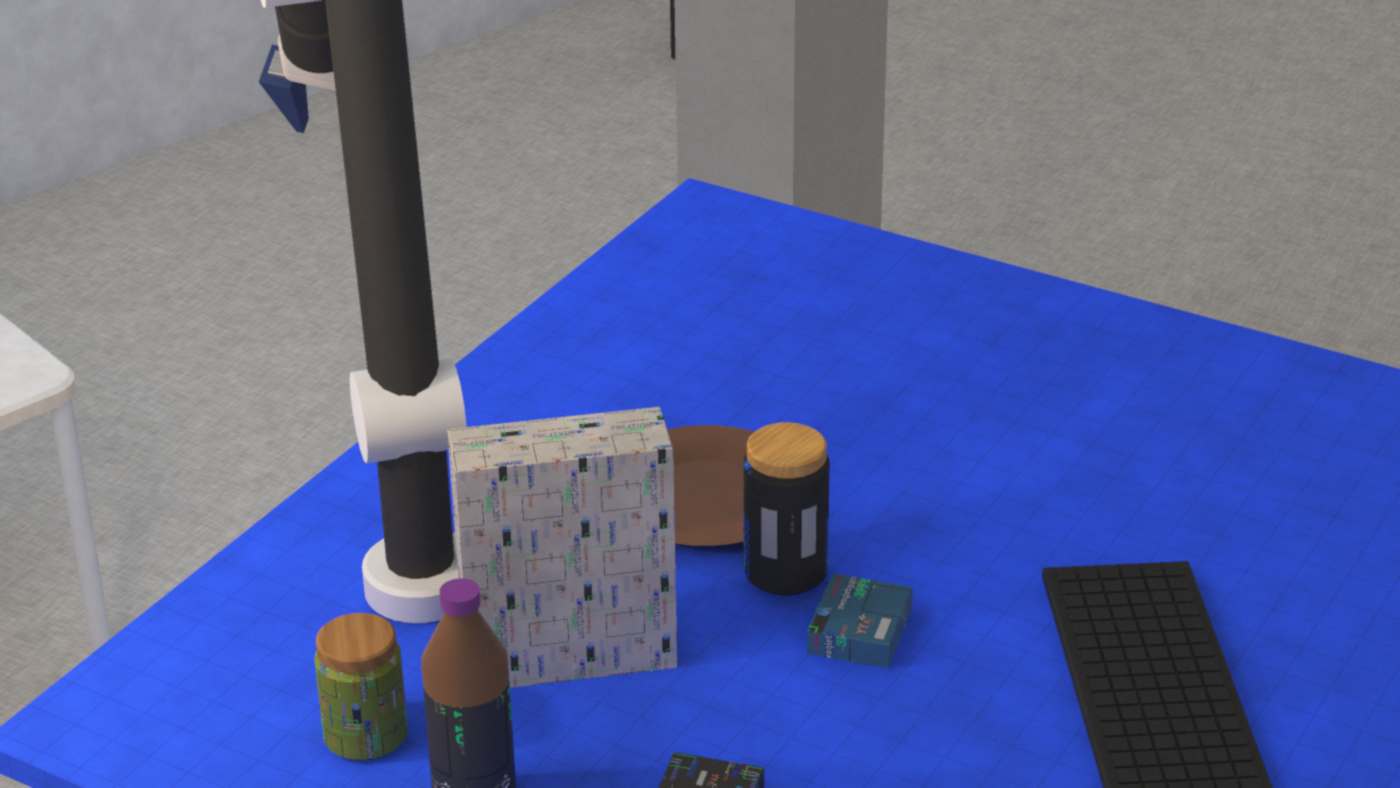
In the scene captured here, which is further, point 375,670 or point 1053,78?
point 1053,78

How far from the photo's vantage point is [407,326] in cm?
215.0

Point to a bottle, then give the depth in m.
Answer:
[467,696], 1.974 m

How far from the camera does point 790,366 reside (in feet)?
8.60

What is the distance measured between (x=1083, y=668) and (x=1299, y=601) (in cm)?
23.0

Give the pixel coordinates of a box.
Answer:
(570, 541)

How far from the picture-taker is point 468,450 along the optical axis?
209.8 cm

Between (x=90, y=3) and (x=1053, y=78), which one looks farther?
(x=1053, y=78)

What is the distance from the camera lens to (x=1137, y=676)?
2.18 metres

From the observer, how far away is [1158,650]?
2205mm

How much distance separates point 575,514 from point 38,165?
9.251 feet

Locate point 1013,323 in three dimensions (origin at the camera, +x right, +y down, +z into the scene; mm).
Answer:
(320, -72, 2687)

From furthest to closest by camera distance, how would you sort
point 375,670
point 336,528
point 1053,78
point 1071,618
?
1. point 1053,78
2. point 336,528
3. point 1071,618
4. point 375,670

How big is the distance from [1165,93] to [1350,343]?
36.40 inches

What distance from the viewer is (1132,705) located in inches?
84.55

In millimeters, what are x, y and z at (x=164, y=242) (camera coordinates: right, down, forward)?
(-923, -261, 4533)

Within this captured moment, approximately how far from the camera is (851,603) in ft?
7.38

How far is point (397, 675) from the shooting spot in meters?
2.10

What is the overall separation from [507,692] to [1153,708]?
53.5 centimetres
